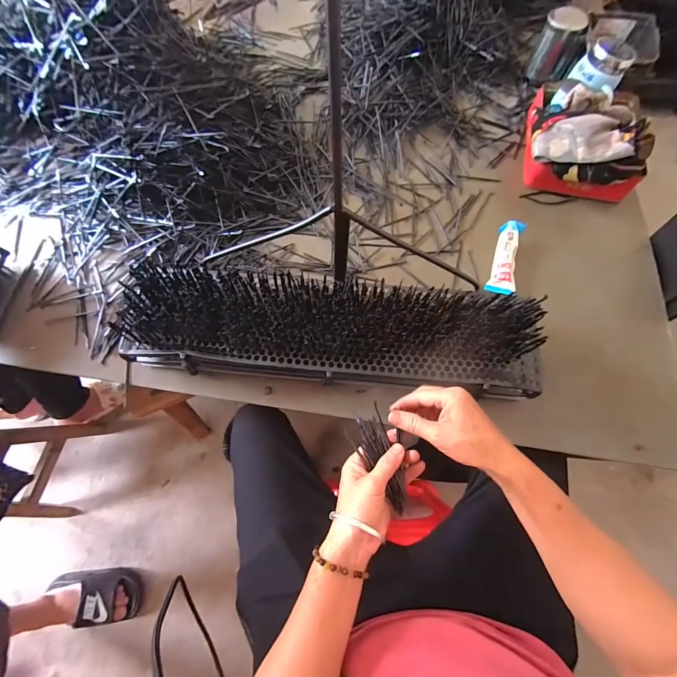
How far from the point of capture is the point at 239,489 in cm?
51.9

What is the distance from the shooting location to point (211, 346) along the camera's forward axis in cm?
47.3

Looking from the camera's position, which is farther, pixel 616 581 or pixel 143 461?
pixel 143 461

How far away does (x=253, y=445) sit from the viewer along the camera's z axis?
536 millimetres

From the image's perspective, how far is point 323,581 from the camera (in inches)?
12.48

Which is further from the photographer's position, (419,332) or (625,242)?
(625,242)

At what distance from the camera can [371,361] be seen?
1.464 ft

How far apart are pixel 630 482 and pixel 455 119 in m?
1.203

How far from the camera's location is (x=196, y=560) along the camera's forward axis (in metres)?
0.929

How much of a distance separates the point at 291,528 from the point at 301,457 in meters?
0.104

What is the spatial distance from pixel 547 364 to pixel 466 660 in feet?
1.459

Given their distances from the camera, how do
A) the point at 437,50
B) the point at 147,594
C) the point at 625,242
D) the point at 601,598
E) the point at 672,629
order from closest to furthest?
the point at 672,629 < the point at 601,598 < the point at 625,242 < the point at 437,50 < the point at 147,594

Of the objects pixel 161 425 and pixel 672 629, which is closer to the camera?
pixel 672 629

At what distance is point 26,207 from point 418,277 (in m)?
0.787

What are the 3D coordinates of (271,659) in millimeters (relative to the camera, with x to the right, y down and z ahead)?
(-64, 305, 304)

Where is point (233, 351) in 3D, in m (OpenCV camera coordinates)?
(-0.154, 0.019, 0.466)

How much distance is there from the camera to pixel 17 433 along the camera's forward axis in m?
0.784

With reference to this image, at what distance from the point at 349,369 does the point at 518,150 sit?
64.4cm

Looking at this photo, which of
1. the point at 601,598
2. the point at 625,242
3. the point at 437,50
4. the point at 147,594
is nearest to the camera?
the point at 601,598

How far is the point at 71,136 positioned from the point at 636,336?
3.682 ft

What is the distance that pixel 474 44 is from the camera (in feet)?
2.490

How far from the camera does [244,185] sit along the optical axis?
625mm

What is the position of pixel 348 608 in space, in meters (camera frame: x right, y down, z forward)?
(0.010, 0.270, 0.320)
